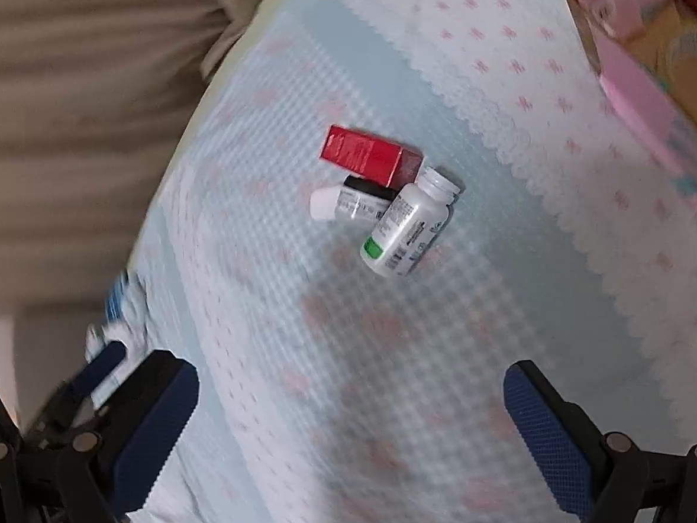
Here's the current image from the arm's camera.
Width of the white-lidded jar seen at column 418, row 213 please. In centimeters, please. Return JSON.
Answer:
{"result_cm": 4.6}
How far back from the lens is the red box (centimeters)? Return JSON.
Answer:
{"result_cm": 32.4}
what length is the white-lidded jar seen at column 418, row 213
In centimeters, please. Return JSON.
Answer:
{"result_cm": 10.1}
